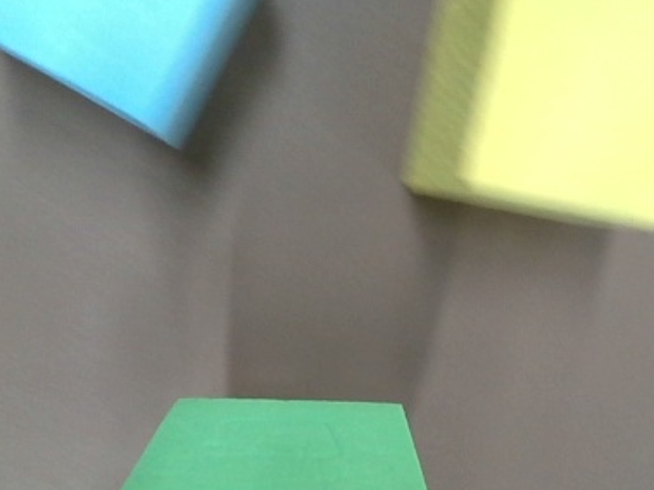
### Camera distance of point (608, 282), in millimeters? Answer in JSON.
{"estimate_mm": 234}

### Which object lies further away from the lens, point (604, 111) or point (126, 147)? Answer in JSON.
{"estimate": "point (126, 147)"}

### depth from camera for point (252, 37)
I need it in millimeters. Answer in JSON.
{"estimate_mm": 213}

